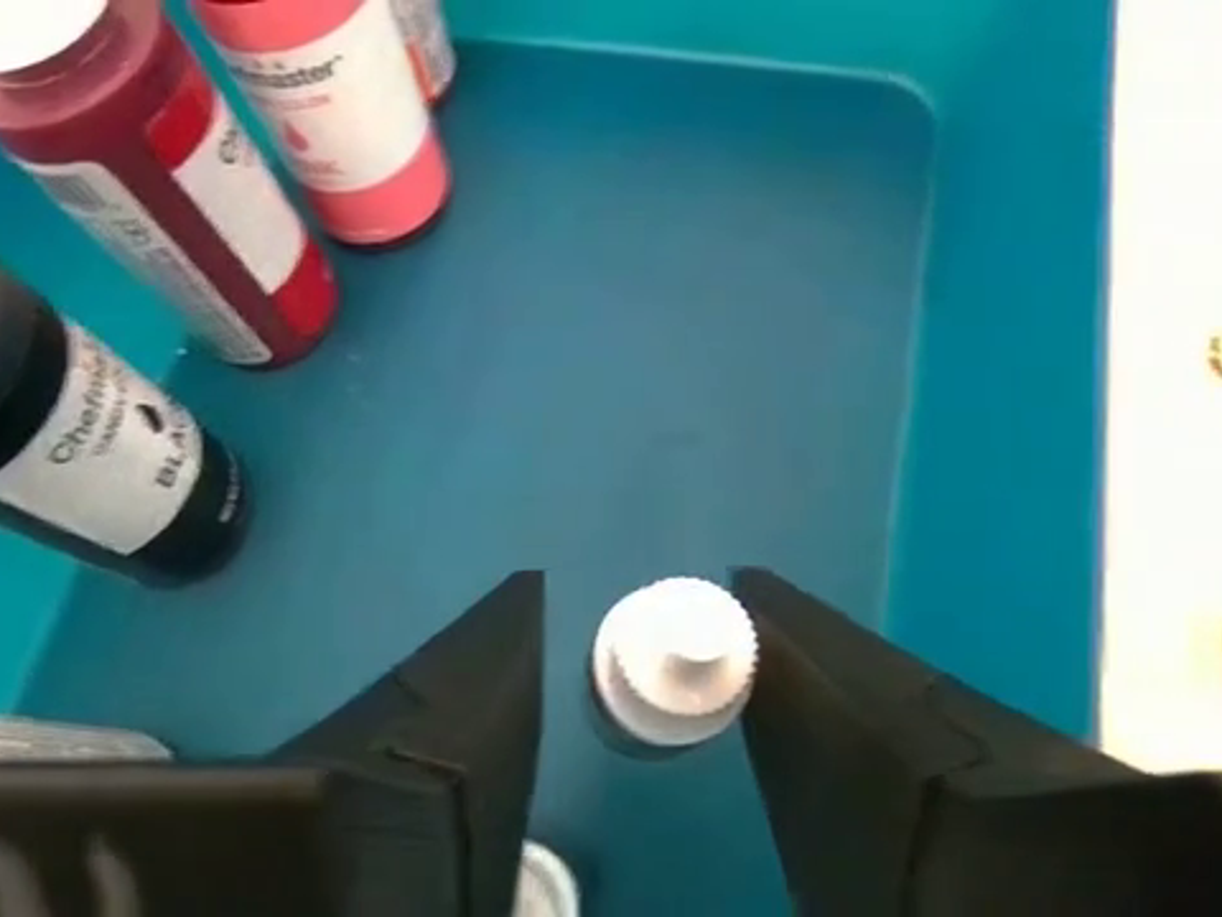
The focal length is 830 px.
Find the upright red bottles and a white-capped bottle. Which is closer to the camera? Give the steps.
Upright red bottles: at (232, 154), depth ~ 14.9 cm
White-capped bottle: at (673, 663), depth ~ 7.8 cm
Compare the depths: 7.8 < 14.9
Answer: white-capped bottle
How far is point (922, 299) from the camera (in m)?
0.182
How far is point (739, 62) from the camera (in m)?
0.211
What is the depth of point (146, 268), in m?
0.154
